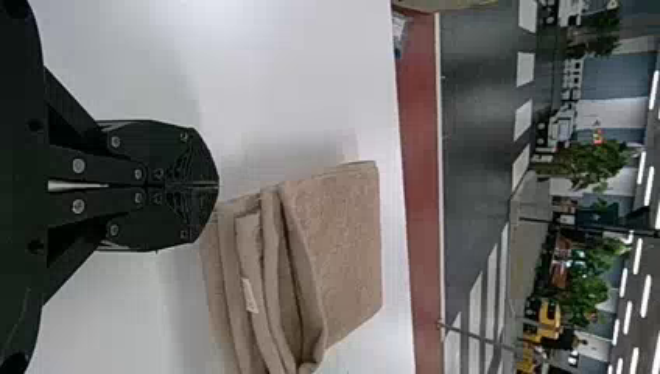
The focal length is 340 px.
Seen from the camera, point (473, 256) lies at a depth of 14.2ft.
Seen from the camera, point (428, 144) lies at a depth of 9.0ft.
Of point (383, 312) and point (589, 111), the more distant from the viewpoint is point (589, 111).
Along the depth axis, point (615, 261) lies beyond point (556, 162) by 12.0ft.
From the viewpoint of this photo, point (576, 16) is 24.5ft away.
